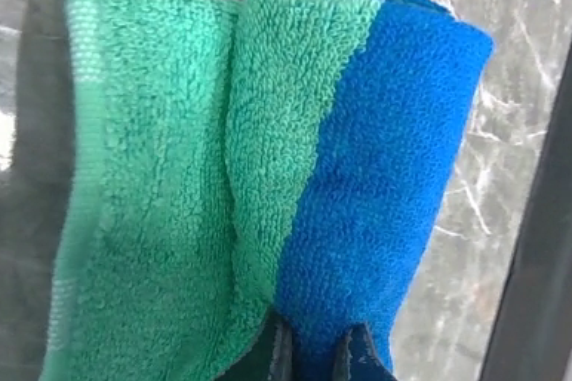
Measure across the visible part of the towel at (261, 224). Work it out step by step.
Actual span ≈ 7.4 cm
Edge pixels: (76, 165), (412, 273)
Apparent span = sqrt((412 - 76)^2 + (273 - 165)^2) = 353 px
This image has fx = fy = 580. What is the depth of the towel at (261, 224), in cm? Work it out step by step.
Distance from the camera = focal length * actual span / apparent span = 580 * 7.4 / 353 = 12.2 cm
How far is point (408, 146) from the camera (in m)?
0.120
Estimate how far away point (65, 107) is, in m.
0.113
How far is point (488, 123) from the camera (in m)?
0.232
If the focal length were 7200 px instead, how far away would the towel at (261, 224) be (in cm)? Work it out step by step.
Distance from the camera = focal length * actual span / apparent span = 7200 * 7.4 / 353 = 150.9 cm
